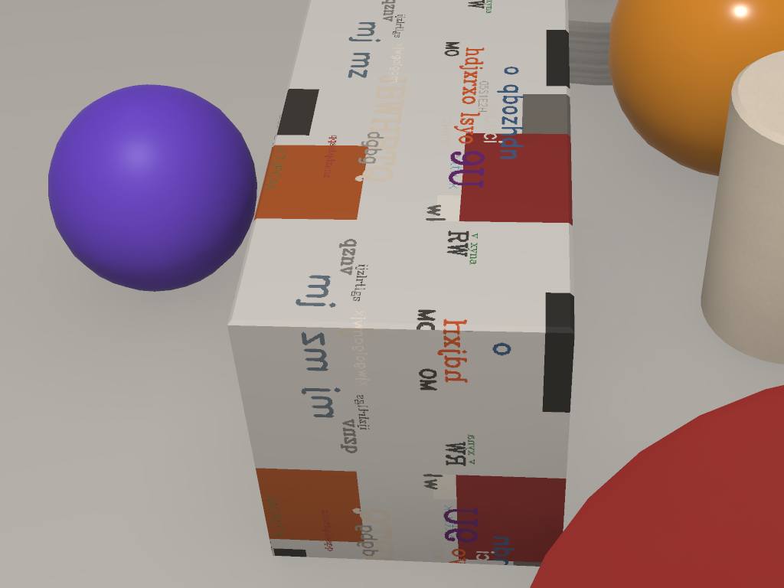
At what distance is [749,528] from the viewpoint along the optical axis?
0.953ft

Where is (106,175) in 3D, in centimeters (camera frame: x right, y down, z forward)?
(-7.3, -3.0, 33.5)

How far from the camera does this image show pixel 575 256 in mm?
376

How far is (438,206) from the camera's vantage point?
0.274 meters

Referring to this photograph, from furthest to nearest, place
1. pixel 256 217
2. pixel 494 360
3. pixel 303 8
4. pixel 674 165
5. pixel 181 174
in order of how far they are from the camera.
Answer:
pixel 303 8 → pixel 674 165 → pixel 181 174 → pixel 256 217 → pixel 494 360

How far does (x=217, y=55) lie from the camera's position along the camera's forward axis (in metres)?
0.462

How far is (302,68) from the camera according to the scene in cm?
31.5

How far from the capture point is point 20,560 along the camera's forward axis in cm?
30.8

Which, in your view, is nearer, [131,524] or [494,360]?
[494,360]

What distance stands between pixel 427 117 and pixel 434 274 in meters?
0.053

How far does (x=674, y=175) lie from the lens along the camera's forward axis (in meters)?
0.400

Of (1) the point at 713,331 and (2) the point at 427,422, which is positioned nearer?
(2) the point at 427,422

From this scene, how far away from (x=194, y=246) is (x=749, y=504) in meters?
0.154

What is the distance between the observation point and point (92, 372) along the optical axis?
352 mm

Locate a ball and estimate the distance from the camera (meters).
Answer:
(152, 187), 0.335 meters

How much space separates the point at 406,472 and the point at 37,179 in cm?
19.3

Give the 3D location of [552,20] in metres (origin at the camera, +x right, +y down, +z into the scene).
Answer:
(0.040, -0.068, 0.324)

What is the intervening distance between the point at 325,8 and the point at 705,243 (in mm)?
129
